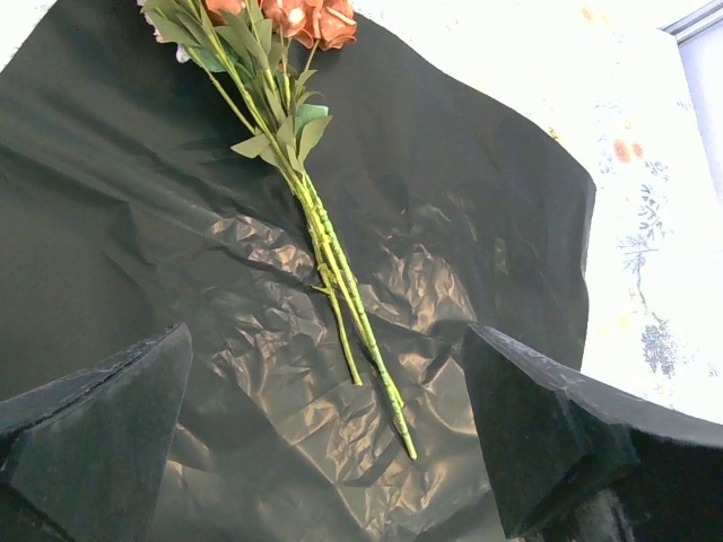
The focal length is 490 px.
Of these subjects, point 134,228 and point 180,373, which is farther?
point 134,228

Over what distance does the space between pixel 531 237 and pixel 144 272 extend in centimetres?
37.6

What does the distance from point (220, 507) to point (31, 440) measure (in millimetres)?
269

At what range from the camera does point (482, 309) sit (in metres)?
0.460

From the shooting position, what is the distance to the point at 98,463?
0.089m

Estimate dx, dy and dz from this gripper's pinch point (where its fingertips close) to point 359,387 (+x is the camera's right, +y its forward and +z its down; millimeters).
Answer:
(9, 225, 70)

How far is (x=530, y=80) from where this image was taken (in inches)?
23.15

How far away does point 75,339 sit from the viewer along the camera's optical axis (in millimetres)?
279

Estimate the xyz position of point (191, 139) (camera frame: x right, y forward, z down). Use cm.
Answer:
(-12.2, 34.3, -9.5)

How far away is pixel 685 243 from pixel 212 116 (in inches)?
26.46

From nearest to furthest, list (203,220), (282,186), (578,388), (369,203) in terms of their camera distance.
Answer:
1. (578,388)
2. (203,220)
3. (282,186)
4. (369,203)

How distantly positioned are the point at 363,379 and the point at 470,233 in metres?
0.181

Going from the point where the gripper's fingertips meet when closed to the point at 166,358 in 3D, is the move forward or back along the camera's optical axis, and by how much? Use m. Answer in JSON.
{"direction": "back", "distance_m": 0.024}

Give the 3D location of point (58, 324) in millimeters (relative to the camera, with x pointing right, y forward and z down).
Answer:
(-180, 276, 32)

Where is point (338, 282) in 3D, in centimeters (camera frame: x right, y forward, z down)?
(-1.8, 36.4, 0.9)

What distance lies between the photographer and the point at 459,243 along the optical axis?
1.499ft

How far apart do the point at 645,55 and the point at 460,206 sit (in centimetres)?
53.1

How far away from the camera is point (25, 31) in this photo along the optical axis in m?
0.300

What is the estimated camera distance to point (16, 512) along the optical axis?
65 mm

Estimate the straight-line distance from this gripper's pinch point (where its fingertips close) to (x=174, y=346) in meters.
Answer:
0.045

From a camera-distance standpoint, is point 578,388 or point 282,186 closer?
point 578,388

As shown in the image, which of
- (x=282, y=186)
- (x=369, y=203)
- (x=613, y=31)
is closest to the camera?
(x=282, y=186)

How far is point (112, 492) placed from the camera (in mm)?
94

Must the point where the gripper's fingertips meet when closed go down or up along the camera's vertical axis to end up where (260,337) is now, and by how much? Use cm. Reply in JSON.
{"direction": "down", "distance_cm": 2.6}

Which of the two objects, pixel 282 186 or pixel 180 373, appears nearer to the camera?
pixel 180 373

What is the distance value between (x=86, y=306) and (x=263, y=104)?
0.173 meters

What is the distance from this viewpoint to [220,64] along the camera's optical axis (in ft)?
1.062
